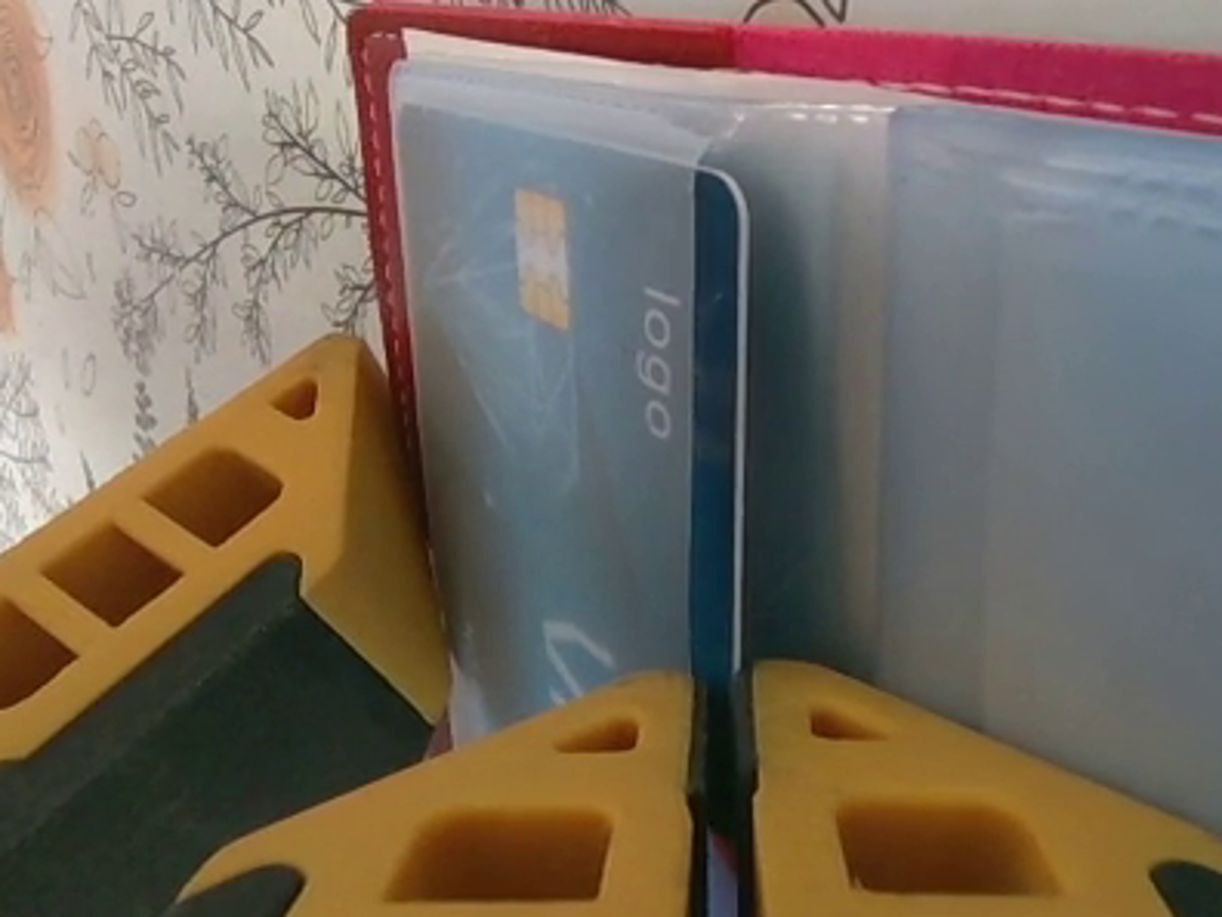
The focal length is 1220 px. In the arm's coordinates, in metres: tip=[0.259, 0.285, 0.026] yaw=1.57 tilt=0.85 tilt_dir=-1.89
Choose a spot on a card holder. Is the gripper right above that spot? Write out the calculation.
Card holder: at (1053, 72)
Where the gripper would land: (833, 671)
Offset right in the image ≈ 0.020 m
Offset up in the image ≈ 0.050 m
Image right, in the arm's axes = (cos(yaw), sin(yaw)) = (cos(1.57), sin(1.57)) = (0.001, 1.000)
Image up, in the arm's axes = (-sin(yaw), cos(yaw)) = (-1.000, 0.001)
Move = offset right × image right + offset up × image up = 0.020 × (0.001, 1.000) + 0.050 × (-1.000, 0.001) = (-0.050, 0.020) m
Goal = tip + move = (0.259, 0.285) + (-0.050, 0.020) = (0.209, 0.305) m
Length of the move = √((-0.050)² + 0.020²) = 0.054 m
Lined up (within 0.02 m)? 0.054 ≥ 0.02, so no
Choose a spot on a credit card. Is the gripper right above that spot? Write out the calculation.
Credit card: at (575, 446)
Where the gripper would land: (833, 671)
Offset right in the image ≈ -0.021 m
Offset up in the image ≈ 0.017 m
Image right, in the arm's axes = (cos(yaw), sin(yaw)) = (cos(1.57), sin(1.57)) = (0.001, 1.000)
Image up, in the arm's axes = (-sin(yaw), cos(yaw)) = (-1.000, 0.001)
Move = offset right × image right + offset up × image up = -0.021 × (0.001, 1.000) + 0.017 × (-1.000, 0.001) = (-0.017, -0.021) m
Goal = tip + move = (0.259, 0.285) + (-0.017, -0.021) = (0.242, 0.264) m
Length of the move = √((-0.017)² + (-0.021)²) = 0.027 m
Lined up (within 0.02 m)? 0.027 ≥ 0.02, so no
